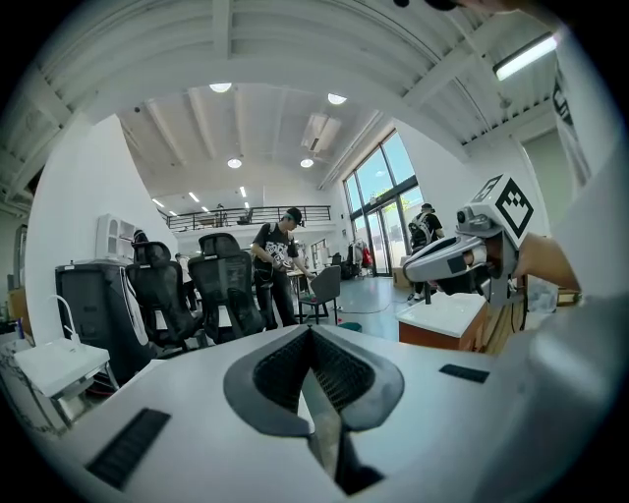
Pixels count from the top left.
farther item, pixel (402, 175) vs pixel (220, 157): Pixel (220, 157)
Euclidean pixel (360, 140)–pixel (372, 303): 4.93 m
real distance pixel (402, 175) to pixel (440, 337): 4.47 m
